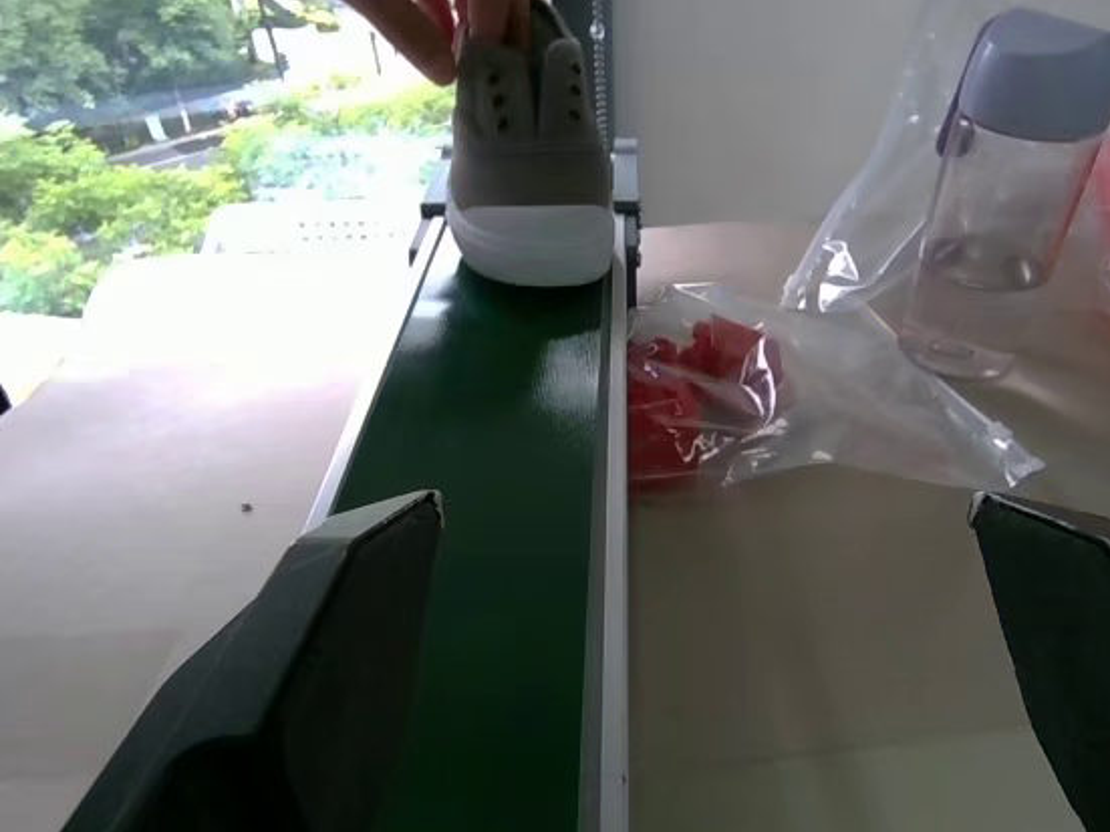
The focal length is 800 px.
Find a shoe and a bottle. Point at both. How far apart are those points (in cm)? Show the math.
Shoe: at (516, 182), depth ≈ 30.7 cm
Bottle: at (1040, 87), depth ≈ 28.8 cm
Offset in the image plane ≈ 19.8 cm
Depth offset = 30.7 - 28.8 = 1.9 cm
Distance = √(offset in the image plane² + depth offset²) = √(19.8² + 1.9²) = 19.9 cm
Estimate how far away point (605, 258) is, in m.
0.321
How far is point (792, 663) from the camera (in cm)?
26.1
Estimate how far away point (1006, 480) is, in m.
0.327
